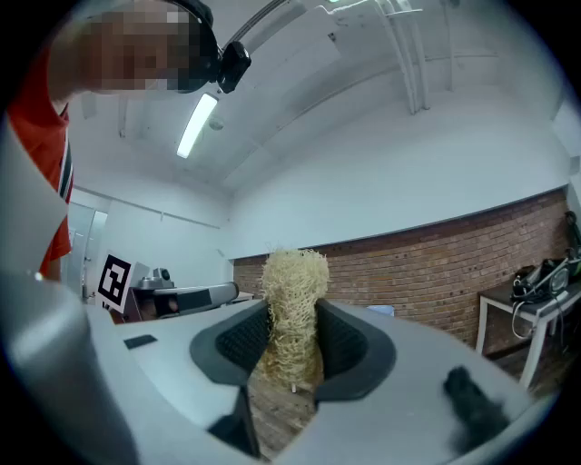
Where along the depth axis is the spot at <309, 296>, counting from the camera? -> Approximately 0.10 meters.
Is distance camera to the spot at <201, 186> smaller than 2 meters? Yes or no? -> No.
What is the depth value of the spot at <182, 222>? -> Approximately 2.31 meters.
